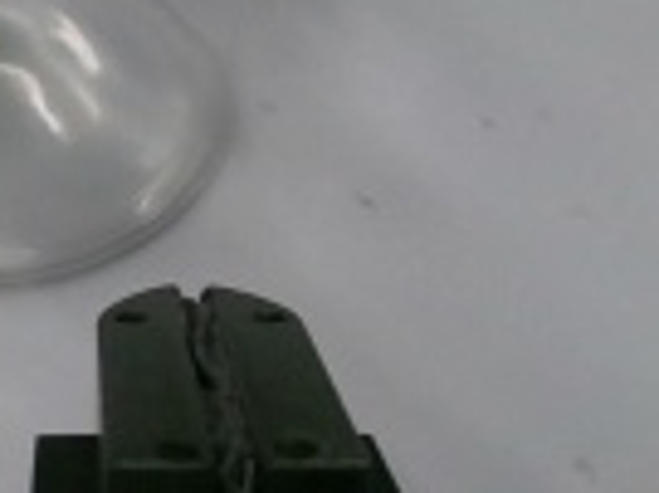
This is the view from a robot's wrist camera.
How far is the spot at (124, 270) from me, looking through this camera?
17.1 centimeters
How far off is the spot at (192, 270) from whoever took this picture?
17.2 centimeters
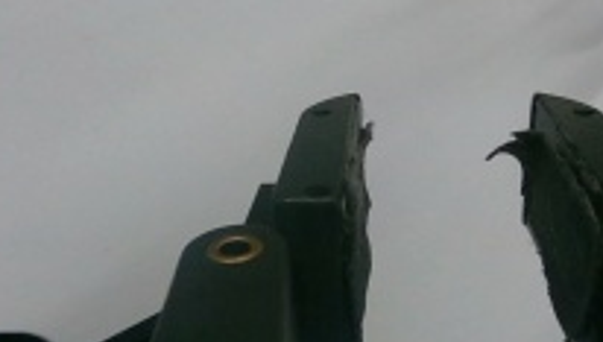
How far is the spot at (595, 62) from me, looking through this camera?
26.6 centimeters
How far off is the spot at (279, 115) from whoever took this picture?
23.9 centimeters
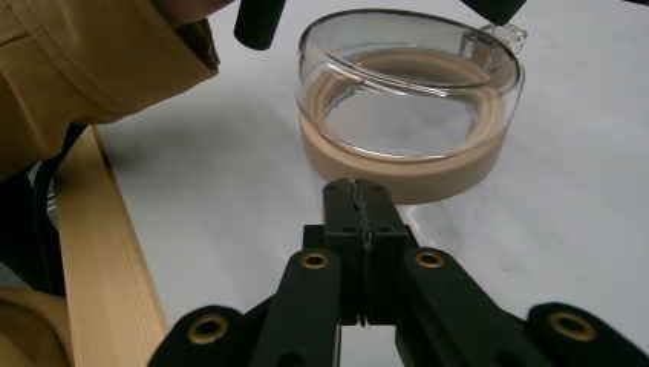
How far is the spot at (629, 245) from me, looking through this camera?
17.6 centimeters
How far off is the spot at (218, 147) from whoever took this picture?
25.7 centimeters
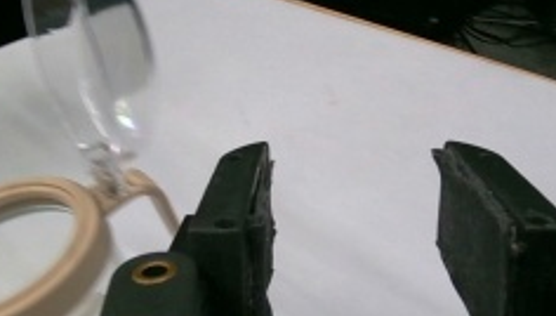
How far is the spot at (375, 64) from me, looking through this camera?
44.7 centimeters
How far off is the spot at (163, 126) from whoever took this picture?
41.1 centimeters
